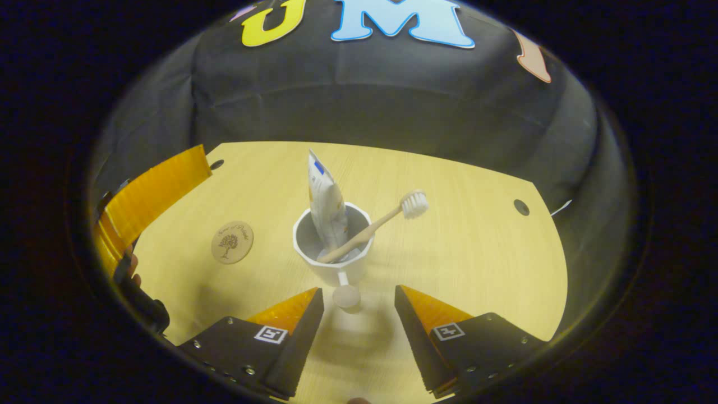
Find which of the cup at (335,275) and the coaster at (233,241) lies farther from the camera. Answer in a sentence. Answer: Of the cup at (335,275) and the coaster at (233,241), the more distant from the viewpoint is the coaster.
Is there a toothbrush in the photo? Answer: Yes, there is a toothbrush in the photo.
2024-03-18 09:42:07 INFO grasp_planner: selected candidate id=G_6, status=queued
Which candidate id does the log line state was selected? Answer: The log line states that the selected candidate id was G_6.
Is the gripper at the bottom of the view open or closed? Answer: It is open.
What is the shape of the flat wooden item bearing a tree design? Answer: The flat wooden item is round.
